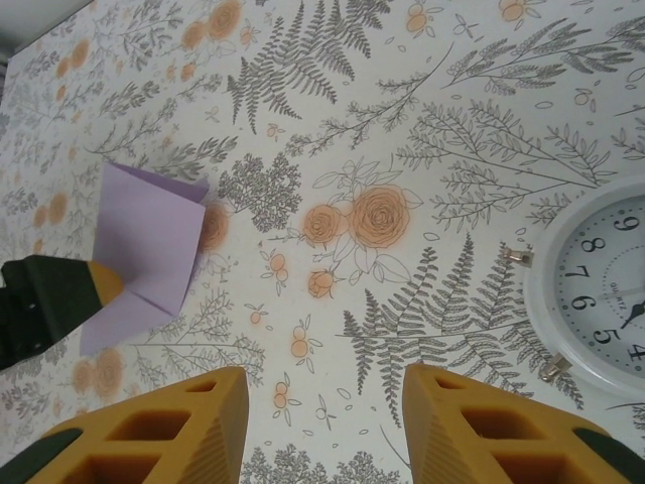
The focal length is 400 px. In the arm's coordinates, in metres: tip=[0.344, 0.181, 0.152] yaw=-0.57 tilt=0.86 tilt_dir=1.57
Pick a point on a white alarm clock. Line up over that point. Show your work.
White alarm clock: pixel (586, 272)
Going straight down, the gripper lands at: (466, 357)
Gap right in the image ≈ 0.057 m
Gap up in the image ≈ 0.034 m
Image right, in the arm's axes = (cos(yaw), sin(yaw)) = (cos(-0.57), sin(-0.57)) = (0.842, -0.540)
Image up, in the arm's axes = (-sin(yaw), cos(yaw)) = (0.540, 0.842)
Move = gap right × image right + gap up × image up = 0.057 × (0.842, -0.540) + 0.034 × (0.540, 0.842) = (0.066, -0.002) m
Goal = tip + move = (0.344, 0.181) + (0.066, -0.002) = (0.410, 0.179) m
Length of the move = √(0.066² + (-0.002)²) = 0.066 m
Lined up to begin with (within 0.02 m)? 0.066 ≥ 0.02, so no
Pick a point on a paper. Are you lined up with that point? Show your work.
Paper: pixel (151, 214)
Going straight down, the gripper lands at: (466, 357)
Gap right in the image ≈ -0.221 m
Gap up in the image ≈ 0.106 m
Image right, in the arm's axes = (cos(yaw), sin(yaw)) = (cos(-0.57), sin(-0.57)) = (0.842, -0.540)
Image up, in the arm's axes = (-sin(yaw), cos(yaw)) = (0.540, 0.842)
Move = gap right × image right + gap up × image up = -0.221 × (0.842, -0.540) + 0.106 × (0.540, 0.842) = (-0.129, 0.209) m
Goal = tip + move = (0.344, 0.181) + (-0.129, 0.209) = (0.215, 0.390) m
Length of the move = √((-0.129)² + 0.209²) = 0.246 m
Lined up (within 0.02 m)? 0.246 ≥ 0.02, so no
